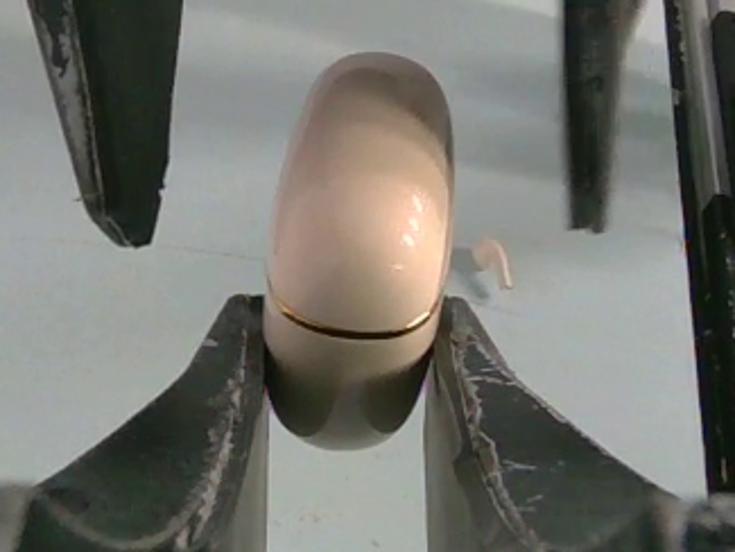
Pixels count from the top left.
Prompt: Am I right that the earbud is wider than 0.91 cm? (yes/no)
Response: Yes.

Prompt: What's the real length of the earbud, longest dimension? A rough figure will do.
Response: Best guess, 5 cm.

